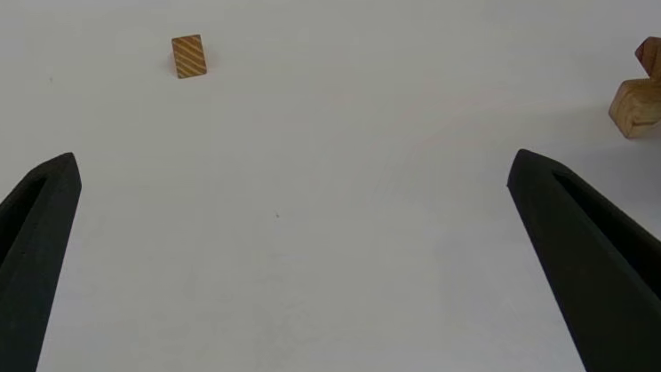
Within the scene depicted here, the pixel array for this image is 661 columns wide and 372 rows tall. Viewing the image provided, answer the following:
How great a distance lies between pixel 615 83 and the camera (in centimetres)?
46.9

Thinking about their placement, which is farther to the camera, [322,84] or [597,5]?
[597,5]

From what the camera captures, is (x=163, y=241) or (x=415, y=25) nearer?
(x=163, y=241)

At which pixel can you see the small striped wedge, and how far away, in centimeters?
(187, 56), 47.3 centimeters

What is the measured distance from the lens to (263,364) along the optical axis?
298 mm

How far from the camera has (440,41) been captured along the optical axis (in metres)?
0.510

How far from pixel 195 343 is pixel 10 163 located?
0.706ft

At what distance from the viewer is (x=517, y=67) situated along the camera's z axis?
48.4cm

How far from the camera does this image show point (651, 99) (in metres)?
0.400

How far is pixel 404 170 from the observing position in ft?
1.313

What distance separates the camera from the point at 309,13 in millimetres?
546

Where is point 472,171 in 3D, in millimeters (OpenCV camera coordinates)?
(93, -9, 400)

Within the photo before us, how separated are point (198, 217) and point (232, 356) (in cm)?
10.3

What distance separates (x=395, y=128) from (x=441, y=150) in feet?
0.123

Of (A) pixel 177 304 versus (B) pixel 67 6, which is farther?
(B) pixel 67 6

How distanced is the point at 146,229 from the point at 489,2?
386 mm

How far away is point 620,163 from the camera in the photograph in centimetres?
40.6

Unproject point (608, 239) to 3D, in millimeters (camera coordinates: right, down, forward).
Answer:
(47, 9, 104)
